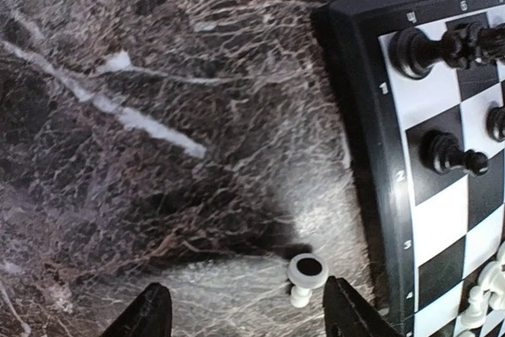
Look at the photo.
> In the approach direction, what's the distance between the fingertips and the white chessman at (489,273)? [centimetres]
1.2 centimetres
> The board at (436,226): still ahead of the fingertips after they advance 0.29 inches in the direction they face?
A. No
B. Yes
B
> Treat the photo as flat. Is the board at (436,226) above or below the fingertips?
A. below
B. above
B
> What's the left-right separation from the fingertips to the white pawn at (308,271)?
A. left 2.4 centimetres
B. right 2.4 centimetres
B
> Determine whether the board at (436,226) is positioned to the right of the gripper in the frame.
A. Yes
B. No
A
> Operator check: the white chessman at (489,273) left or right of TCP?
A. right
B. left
A
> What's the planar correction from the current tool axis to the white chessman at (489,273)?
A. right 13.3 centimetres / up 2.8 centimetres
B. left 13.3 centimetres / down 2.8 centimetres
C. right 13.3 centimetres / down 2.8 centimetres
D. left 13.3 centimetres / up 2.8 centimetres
C
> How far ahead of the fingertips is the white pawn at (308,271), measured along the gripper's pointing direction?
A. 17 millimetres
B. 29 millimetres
A
